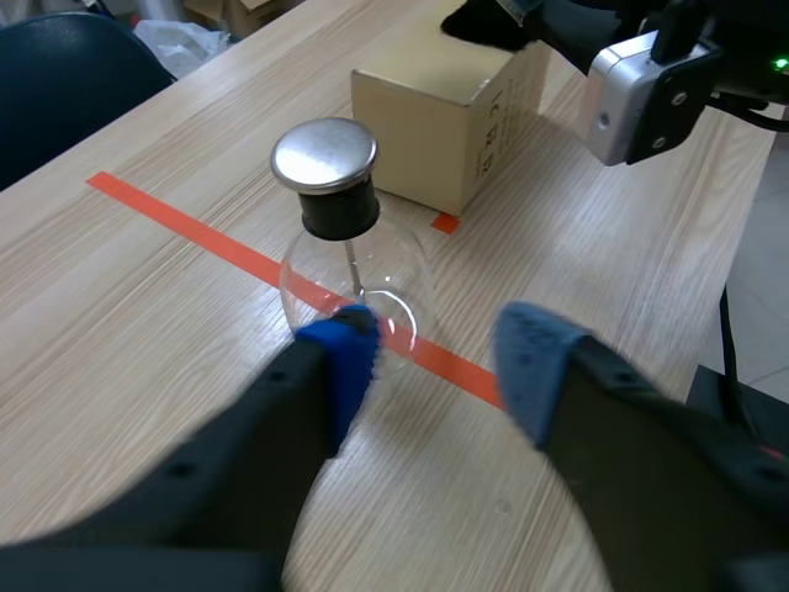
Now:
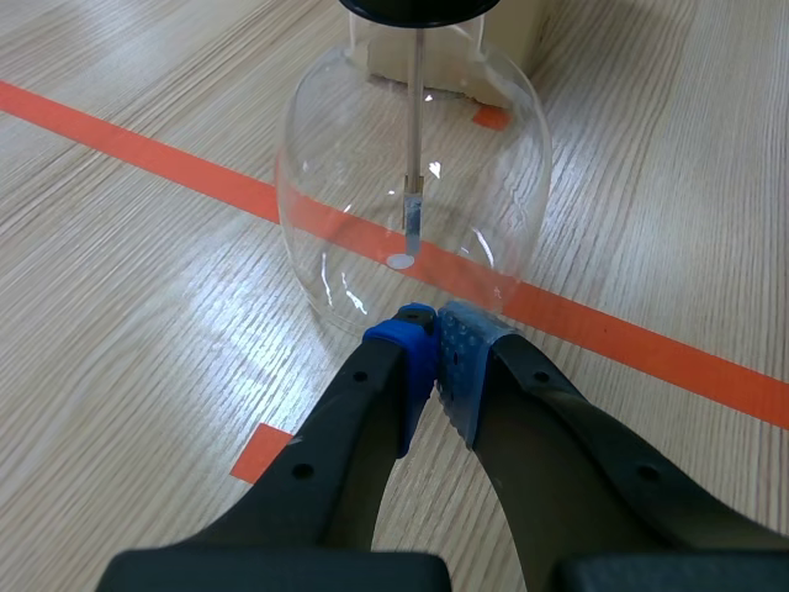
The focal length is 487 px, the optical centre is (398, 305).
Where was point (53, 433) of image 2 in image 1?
[158, 413]
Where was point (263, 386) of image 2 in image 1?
hidden
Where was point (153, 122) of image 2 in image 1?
[225, 220]
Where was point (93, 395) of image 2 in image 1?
[179, 394]
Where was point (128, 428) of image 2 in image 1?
[197, 414]
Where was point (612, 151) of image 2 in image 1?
[521, 253]
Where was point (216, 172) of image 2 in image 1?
[259, 258]
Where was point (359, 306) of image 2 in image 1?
hidden
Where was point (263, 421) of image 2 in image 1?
hidden
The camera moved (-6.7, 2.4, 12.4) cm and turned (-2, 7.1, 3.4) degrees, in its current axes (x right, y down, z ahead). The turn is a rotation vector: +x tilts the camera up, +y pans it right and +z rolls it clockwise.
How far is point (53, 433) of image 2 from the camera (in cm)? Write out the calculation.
Same point in image 1: (158, 413)
Lens distortion: small
Without the rotation = (158, 413) rotated by (2, -7.1, -3.4) degrees = (87, 419)
Shift in x = 87 − 53 = 34 px
Pixels from centre = 87 − 398 = -311 px
Depth = (focal length × move right − pixels from centre × move ahead) / shift = (487 × (-6.7) − (-311) × 12.4) / 34 = (-3262.9 − (-3856.4)) / 34 = 593.5 / 34 = 17.5 cm
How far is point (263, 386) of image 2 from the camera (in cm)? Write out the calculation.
Same point in image 1: hidden, so can't triangulate
Depth by eye ≈ 17.9 cm
